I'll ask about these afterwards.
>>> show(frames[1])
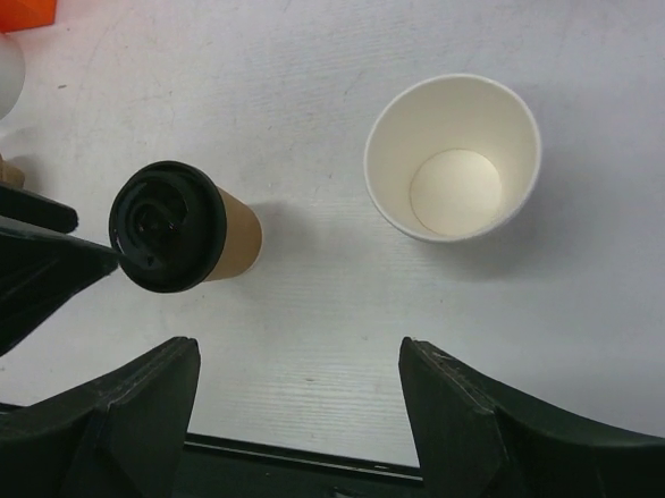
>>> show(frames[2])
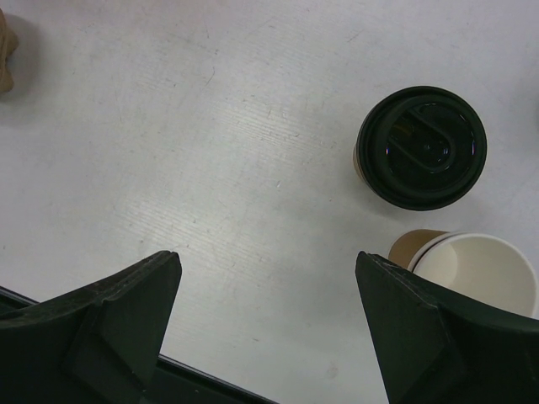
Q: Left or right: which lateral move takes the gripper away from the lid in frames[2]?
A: left
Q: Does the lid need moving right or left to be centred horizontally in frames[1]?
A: right
